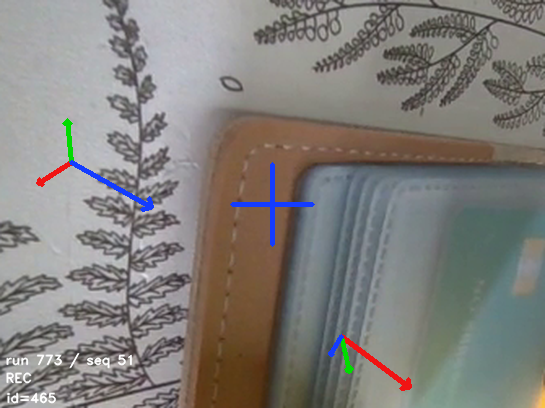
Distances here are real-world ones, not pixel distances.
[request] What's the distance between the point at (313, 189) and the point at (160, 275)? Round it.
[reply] Estimated: 2 cm.
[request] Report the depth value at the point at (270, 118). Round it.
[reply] Approximately 8 cm.
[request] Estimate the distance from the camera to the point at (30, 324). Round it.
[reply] Approximately 7 cm.
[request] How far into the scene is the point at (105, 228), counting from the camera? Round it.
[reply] The depth is 7 cm.
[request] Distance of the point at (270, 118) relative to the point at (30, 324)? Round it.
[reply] Roughly 4 cm.
